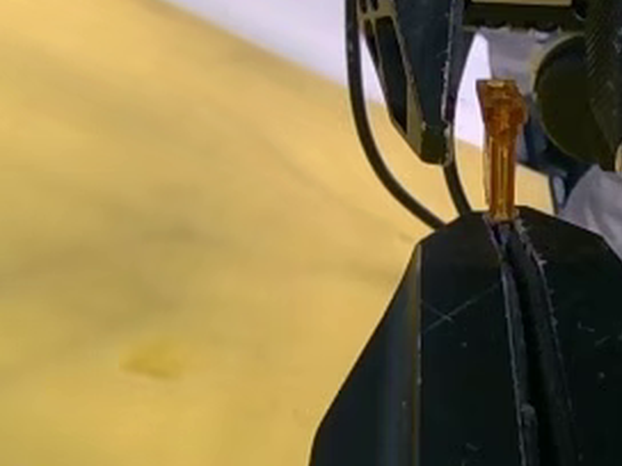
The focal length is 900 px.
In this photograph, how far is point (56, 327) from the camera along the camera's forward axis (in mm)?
286

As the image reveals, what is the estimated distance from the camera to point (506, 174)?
105 mm

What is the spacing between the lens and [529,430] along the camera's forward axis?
0.205 feet

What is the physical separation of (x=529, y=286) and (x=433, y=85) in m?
0.047

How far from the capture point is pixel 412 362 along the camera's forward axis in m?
0.067

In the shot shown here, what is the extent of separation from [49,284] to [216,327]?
55 mm

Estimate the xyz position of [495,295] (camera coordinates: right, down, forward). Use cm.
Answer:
(1.5, 0.5, 7.3)

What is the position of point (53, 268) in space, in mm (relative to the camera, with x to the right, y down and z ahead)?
(-82, 11, 304)

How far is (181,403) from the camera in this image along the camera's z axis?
0.931 ft

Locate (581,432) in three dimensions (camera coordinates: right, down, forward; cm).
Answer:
(1.9, 1.4, 6.1)

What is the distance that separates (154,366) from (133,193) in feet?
0.276

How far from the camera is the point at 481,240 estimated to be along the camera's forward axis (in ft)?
0.269

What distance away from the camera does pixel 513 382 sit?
2.57 inches

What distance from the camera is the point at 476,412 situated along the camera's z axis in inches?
2.46

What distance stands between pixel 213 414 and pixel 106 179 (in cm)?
11.0

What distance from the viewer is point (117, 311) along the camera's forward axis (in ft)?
0.988

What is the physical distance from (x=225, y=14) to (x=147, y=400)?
29.5cm

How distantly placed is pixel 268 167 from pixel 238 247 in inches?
2.32
